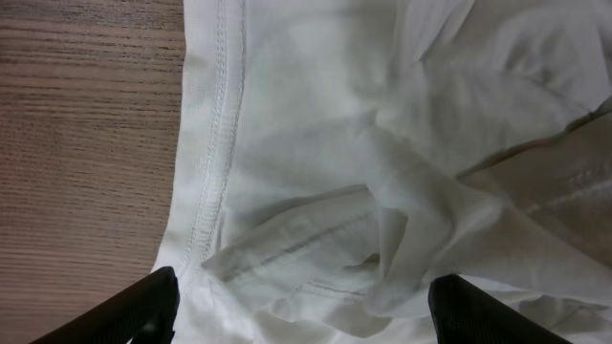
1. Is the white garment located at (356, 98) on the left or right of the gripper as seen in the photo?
right
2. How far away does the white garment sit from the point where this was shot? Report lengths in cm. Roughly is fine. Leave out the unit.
11
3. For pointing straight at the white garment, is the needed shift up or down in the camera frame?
up
